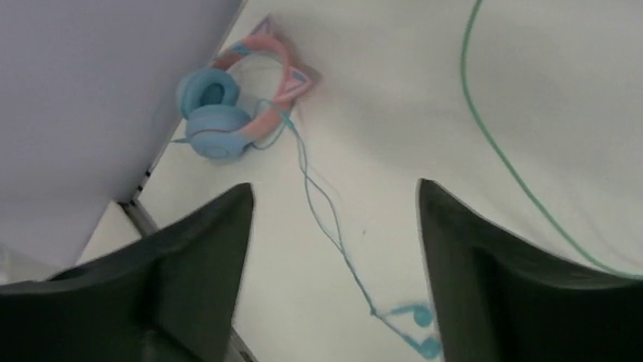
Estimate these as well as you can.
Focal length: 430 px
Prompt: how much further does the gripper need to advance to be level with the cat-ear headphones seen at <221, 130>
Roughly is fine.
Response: Roughly 28 centimetres.

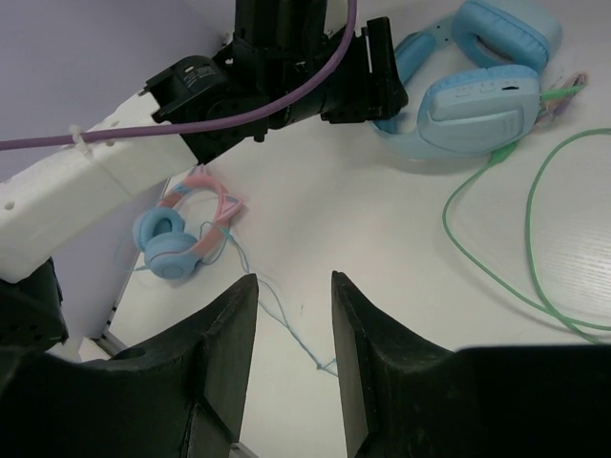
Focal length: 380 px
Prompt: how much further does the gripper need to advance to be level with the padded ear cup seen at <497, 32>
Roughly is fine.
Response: Roughly 29 centimetres.

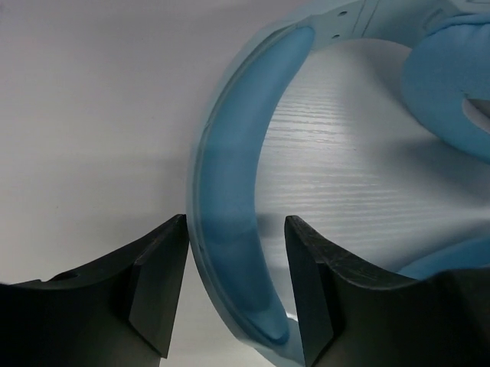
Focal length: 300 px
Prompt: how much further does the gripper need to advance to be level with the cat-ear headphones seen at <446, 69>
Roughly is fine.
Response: Roughly 2 centimetres.

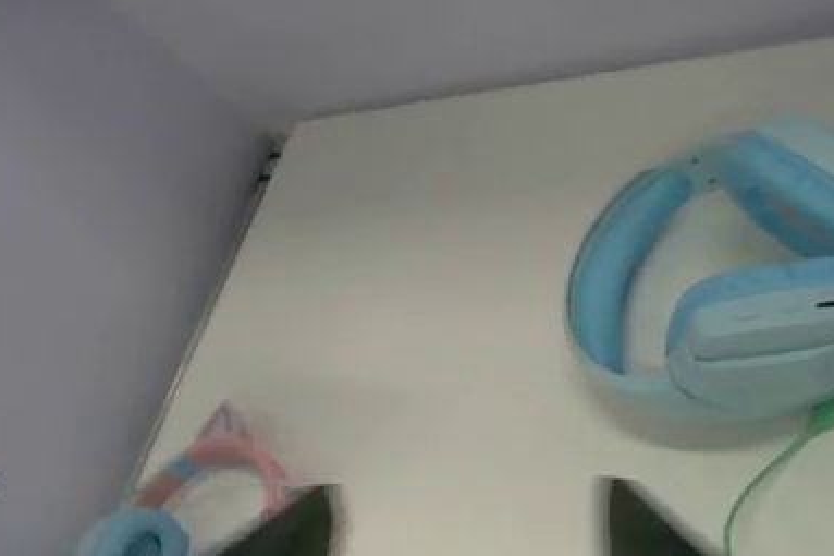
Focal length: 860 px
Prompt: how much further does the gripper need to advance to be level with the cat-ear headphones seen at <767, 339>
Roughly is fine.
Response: Roughly 21 centimetres.

